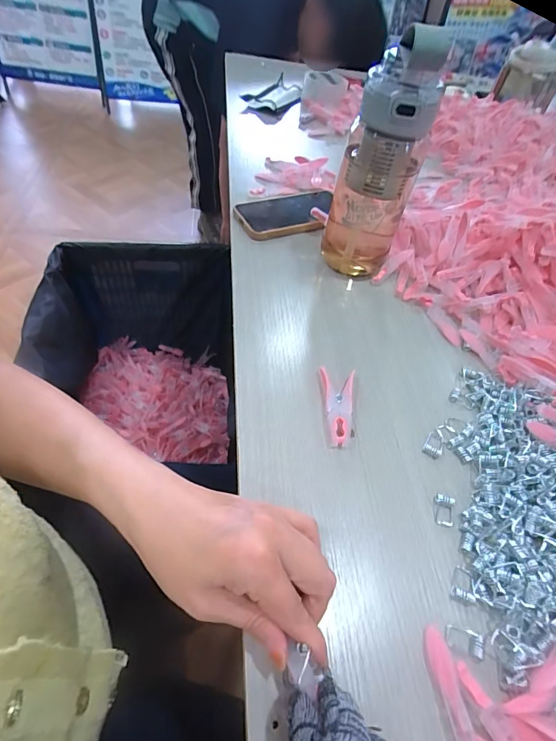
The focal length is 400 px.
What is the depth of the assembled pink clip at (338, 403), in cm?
35.0
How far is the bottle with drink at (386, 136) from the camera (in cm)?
40.8
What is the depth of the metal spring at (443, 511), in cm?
30.6
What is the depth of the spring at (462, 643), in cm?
25.2
